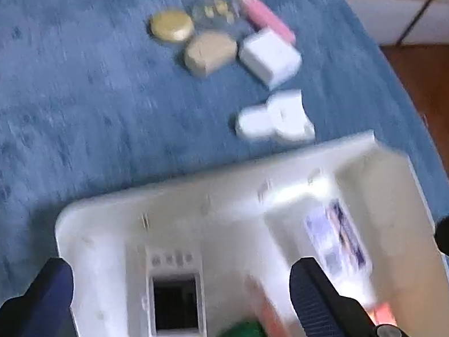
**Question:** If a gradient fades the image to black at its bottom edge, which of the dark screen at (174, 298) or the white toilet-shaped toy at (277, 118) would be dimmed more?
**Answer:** the dark screen

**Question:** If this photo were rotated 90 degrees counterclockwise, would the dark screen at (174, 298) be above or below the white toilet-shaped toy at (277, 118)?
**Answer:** below

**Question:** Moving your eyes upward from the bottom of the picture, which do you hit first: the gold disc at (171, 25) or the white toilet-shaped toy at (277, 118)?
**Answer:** the white toilet-shaped toy

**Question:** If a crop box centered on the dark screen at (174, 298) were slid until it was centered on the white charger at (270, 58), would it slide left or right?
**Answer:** right

